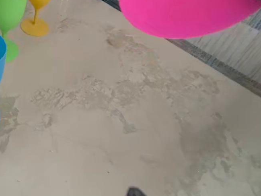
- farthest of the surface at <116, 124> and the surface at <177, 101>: The surface at <177, 101>
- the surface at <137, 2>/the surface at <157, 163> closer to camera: The surface at <137, 2>
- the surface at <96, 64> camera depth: 66.4 centimetres
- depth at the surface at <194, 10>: 18.0 centimetres
